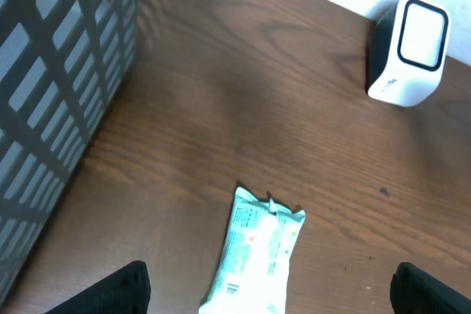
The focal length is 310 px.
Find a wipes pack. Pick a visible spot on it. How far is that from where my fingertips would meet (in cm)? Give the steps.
Where the fingertips would meet: pixel (265, 278), depth ~ 9.5 cm
Wipes pack: pixel (248, 292), depth ~ 30.2 cm
Forward = object depth - fingertip depth = 30.2 - 9.5 = 20.7 cm
Right of the fingertips ~ -1.9 cm
Down from the fingertips ~ 8.7 cm
Straight-line distance = sqrt(forward**2 + right**2 + down**2) = sqrt(20.7**2 + (-1.9)**2 + 8.7**2) = 22.5 cm
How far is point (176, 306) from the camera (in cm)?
30.3
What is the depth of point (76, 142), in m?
0.242
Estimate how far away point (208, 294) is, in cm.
31.5
